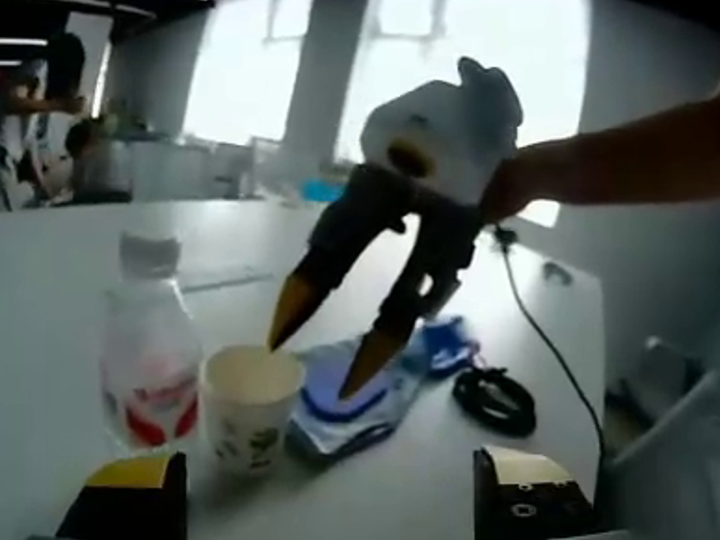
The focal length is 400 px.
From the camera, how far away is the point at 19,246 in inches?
19.94

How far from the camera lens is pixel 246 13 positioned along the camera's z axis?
3375 mm

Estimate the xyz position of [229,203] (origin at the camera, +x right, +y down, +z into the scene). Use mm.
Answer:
(-411, -214, 1199)

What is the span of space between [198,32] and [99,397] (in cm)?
479.9

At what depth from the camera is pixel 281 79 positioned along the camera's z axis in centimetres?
324.0

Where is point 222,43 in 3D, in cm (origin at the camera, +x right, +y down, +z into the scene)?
(-142.6, -248.4, 359.3)

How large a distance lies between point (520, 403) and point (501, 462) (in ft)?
1.229

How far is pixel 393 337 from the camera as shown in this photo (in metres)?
0.224

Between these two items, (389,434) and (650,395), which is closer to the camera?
(389,434)

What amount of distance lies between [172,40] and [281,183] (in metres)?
3.583

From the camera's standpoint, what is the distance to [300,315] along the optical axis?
236mm

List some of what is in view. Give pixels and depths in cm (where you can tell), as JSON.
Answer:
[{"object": "water bottle", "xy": [147, 369]}, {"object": "cup", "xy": [250, 403], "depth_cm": 21.7}, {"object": "black cable coil", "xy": [493, 397]}, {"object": "blue-and-white packet", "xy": [354, 401]}]

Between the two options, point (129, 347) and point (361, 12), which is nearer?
point (129, 347)

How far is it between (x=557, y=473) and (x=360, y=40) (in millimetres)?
3288

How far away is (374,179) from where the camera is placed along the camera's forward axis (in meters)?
0.240

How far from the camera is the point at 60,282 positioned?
0.441 m

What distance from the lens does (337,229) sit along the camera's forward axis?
241mm

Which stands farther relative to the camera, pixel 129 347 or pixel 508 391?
pixel 508 391
